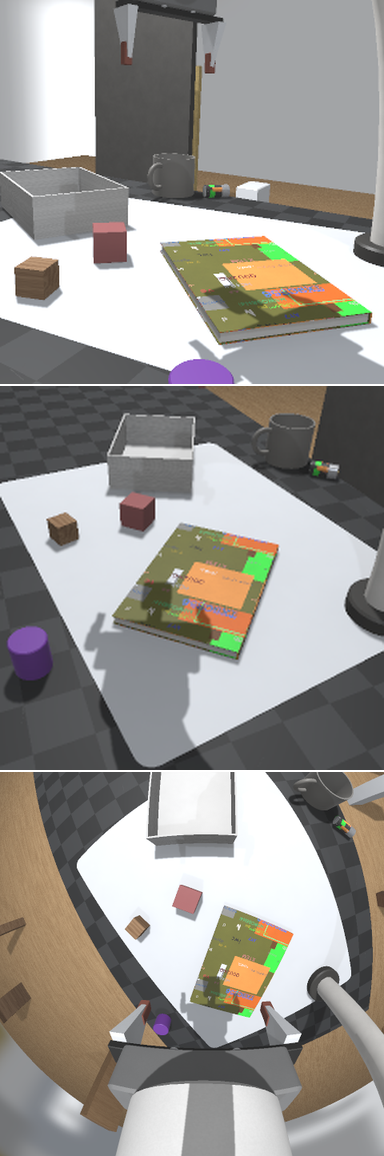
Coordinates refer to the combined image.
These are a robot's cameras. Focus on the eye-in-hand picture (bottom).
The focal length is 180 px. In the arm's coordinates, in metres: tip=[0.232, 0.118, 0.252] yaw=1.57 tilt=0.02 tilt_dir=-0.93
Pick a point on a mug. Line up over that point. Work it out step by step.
Mug: pixel (321, 797)
Where the gripper would land: (208, 935)
Gap right in the picture ~ 0.206 m
Gap up in the picture ~ 0.299 m
Picture right, in the arm's axes = (cos(yaw), sin(yaw)) = (cos(1.57), sin(1.57)) = (0.001, 1.000)
Picture up, in the arm's axes = (-sin(yaw), cos(yaw)) = (-1.000, 0.001)
Move = gap right * picture right + gap up * picture up = 0.206 * (0.001, 1.000) + 0.299 * (-1.000, 0.001) = (-0.299, 0.206) m
Goal = tip + move = (0.232, 0.118) + (-0.299, 0.206) = (-0.067, 0.324) m
Distance to move = sqrt((-0.299)**2 + 0.206**2) = 0.363 m
Lined up before moving (within 0.02 m)? 0.363 >= 0.02, so no
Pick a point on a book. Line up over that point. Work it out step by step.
Book: pixel (239, 962)
Where the gripper would land: (208, 935)
Gap right in the picture ~ 0.063 m
Gap up in the picture ~ -0.053 m
Picture right, in the arm's axes = (cos(yaw), sin(yaw)) = (cos(1.57), sin(1.57)) = (0.001, 1.000)
Picture up, in the arm's axes = (-sin(yaw), cos(yaw)) = (-1.000, 0.001)
Move = gap right * picture right + gap up * picture up = 0.063 * (0.001, 1.000) + (-0.053) * (-1.000, 0.001) = (0.053, 0.063) m
Goal = tip + move = (0.232, 0.118) + (0.053, 0.063) = (0.285, 0.181) m
Distance to move = sqrt(0.053**2 + 0.063**2) = 0.082 m
Lined up before moving (within 0.02 m)? 0.082 >= 0.02, so no
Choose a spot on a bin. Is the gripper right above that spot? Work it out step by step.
Bin: pixel (192, 808)
Where the gripper would land: (208, 935)
Gap right in the picture ~ -0.032 m
Gap up in the picture ~ 0.251 m
Picture right, in the arm's axes = (cos(yaw), sin(yaw)) = (cos(1.57), sin(1.57)) = (0.001, 1.000)
Picture up, in the arm's axes = (-sin(yaw), cos(yaw)) = (-1.000, 0.001)
Move = gap right * picture right + gap up * picture up = -0.032 * (0.001, 1.000) + 0.251 * (-1.000, 0.001) = (-0.251, -0.032) m
Goal = tip + move = (0.232, 0.118) + (-0.251, -0.032) = (-0.019, 0.086) m
Distance to move = sqrt((-0.251)**2 + (-0.032)**2) = 0.253 m
Lined up (within 0.02 m)? 0.253 >= 0.02, so no
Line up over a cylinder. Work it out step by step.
Cylinder: pixel (162, 1024)
Where the gripper would land: (208, 935)
Gap right in the picture ~ -0.105 m
Gap up in the picture ~ -0.199 m
Picture right, in the arm's axes = (cos(yaw), sin(yaw)) = (cos(1.57), sin(1.57)) = (0.001, 1.000)
Picture up, in the arm's axes = (-sin(yaw), cos(yaw)) = (-1.000, 0.001)
Move = gap right * picture right + gap up * picture up = -0.105 * (0.001, 1.000) + (-0.199) * (-1.000, 0.001) = (0.199, -0.105) m
Goal = tip + move = (0.232, 0.118) + (0.199, -0.105) = (0.431, 0.013) m
Distance to move = sqrt(0.199**2 + (-0.105)**2) = 0.225 m
Lined up before moving (within 0.02 m)? 0.225 >= 0.02, so no
